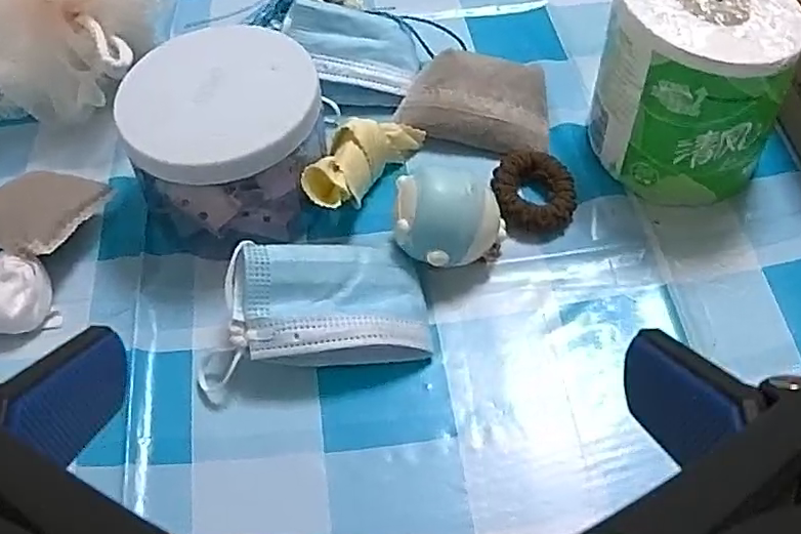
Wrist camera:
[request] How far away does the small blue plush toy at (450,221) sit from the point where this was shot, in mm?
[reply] Roughly 334 millimeters from the viewpoint.
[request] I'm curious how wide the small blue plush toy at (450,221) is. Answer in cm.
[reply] About 4.9 centimeters.
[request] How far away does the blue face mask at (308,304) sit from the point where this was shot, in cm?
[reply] Roughly 31.9 centimeters from the viewpoint.
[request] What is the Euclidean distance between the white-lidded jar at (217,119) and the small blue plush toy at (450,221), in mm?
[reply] Close to 113 millimeters.
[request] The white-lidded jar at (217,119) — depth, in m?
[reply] It's roughly 0.339 meters from the lens.
